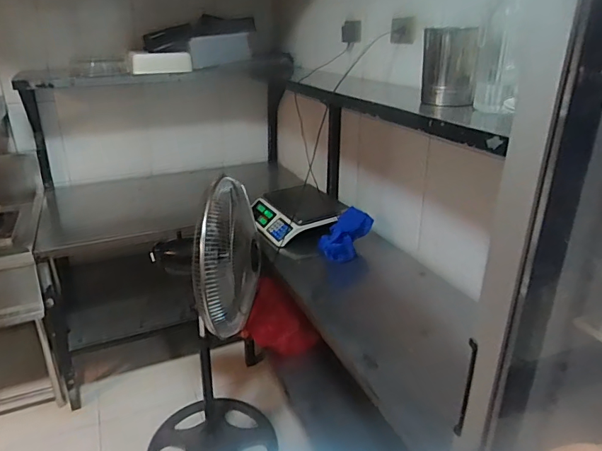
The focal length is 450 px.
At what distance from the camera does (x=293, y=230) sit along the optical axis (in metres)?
1.645

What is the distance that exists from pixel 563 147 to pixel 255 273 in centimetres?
107.7

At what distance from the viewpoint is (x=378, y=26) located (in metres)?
1.536

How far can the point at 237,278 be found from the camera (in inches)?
54.25

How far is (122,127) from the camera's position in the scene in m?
2.164

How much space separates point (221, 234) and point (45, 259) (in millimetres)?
747

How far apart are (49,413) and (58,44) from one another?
63.25 inches

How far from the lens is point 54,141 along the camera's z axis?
81.32 inches

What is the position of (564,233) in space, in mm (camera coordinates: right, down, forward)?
(270, 7, 476)

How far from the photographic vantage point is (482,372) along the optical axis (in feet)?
1.790

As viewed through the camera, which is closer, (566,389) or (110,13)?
(566,389)

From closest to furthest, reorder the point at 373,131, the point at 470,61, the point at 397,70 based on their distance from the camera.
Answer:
1. the point at 470,61
2. the point at 397,70
3. the point at 373,131

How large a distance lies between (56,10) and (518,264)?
85.04 inches

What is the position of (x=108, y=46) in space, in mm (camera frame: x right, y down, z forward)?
(-924, -861, 2068)

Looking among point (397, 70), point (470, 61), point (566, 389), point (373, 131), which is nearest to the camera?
point (566, 389)

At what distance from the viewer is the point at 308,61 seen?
1977 mm

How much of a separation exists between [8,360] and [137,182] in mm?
1000

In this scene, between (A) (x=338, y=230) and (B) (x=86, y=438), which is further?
(B) (x=86, y=438)

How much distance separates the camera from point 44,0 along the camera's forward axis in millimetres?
1840

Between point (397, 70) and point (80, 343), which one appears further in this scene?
point (80, 343)

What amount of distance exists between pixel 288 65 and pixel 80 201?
4.150 feet

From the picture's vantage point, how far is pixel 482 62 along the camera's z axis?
1.045 meters

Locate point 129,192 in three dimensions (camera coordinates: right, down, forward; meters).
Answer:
(-0.913, -0.177, 2.337)
